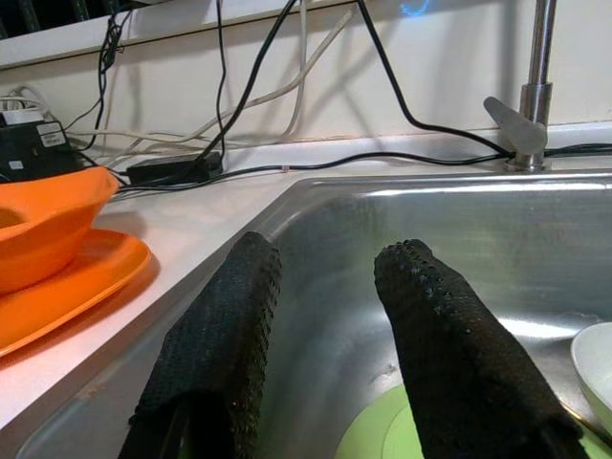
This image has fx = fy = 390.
Range to the green plate at x=378, y=434 (mm)?
about 330 millimetres
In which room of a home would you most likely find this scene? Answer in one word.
Kitchen
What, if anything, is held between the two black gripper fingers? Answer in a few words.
Nothing, they are empty
Point x=474, y=47 — depth (mm)?
about 448 millimetres
Compute the depth of point x=254, y=178 in camera coordinates. I need it in mm.
about 539 millimetres
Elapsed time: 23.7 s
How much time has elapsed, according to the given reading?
The elapsed time is 23.7 seconds.
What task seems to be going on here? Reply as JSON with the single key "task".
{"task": "moving dishes into or out of a sink"}
depth from camera for point x=153, y=197
I need it in mm.
about 516 millimetres
